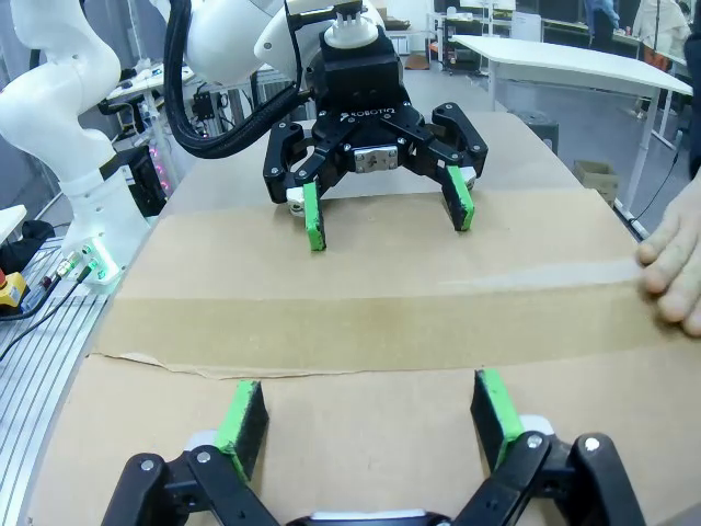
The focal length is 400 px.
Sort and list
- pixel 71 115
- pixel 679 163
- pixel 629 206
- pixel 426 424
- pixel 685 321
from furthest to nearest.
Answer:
1. pixel 679 163
2. pixel 629 206
3. pixel 71 115
4. pixel 685 321
5. pixel 426 424

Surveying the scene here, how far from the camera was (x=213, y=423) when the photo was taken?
0.469ft

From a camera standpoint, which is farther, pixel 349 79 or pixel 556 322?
pixel 349 79

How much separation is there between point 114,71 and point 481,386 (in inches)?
25.40

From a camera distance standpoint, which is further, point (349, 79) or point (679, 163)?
point (679, 163)

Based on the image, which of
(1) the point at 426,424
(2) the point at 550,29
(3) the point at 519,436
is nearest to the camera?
(3) the point at 519,436

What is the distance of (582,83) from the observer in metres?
1.214

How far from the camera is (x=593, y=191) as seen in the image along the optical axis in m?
0.275

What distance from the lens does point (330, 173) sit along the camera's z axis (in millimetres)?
263

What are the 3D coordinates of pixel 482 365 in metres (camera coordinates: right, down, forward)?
(0.055, 0.039, 0.155)

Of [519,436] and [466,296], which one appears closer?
[519,436]

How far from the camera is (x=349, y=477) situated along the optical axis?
12.3 centimetres

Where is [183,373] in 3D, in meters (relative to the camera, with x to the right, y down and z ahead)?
(-0.075, 0.045, 0.163)

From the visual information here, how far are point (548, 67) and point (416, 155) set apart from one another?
1305mm

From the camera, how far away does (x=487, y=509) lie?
76 millimetres

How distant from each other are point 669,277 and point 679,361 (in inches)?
2.25

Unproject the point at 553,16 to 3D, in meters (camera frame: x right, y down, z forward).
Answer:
(2.879, -3.622, 4.272)

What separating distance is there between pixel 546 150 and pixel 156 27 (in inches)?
177.12

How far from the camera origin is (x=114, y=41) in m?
2.959

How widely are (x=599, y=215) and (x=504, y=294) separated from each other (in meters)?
0.124

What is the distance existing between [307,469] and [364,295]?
10.5 centimetres

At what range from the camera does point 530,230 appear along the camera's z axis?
0.240 m

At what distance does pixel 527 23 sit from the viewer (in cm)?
357.8
